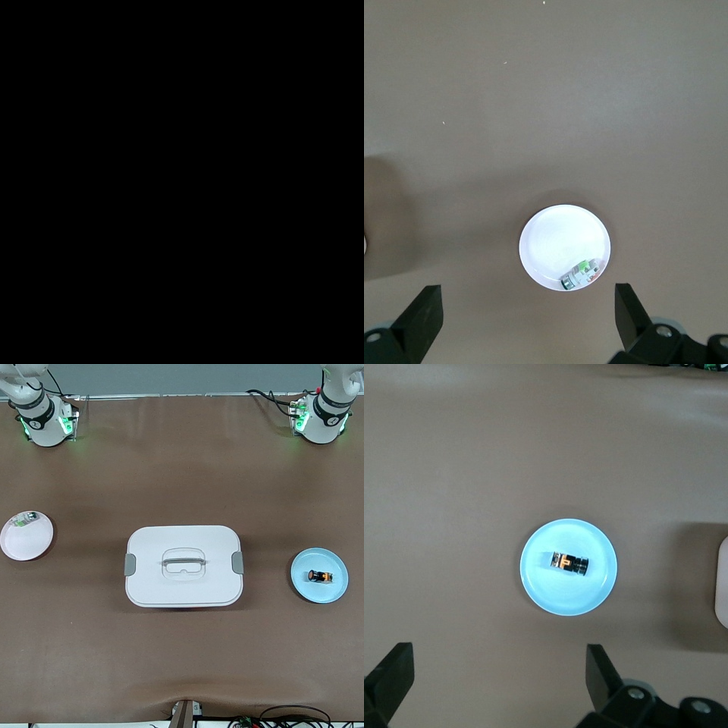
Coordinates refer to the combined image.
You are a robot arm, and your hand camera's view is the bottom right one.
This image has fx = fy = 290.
(1) How far away from the viewer does the plate at 546,592 sit (centimeters)? A rough figure will do.
Solution: Roughly 58 centimeters.
(2) Confirm or deny: the plate at 546,592 is wider than 9 centimeters.
Solution: Yes.
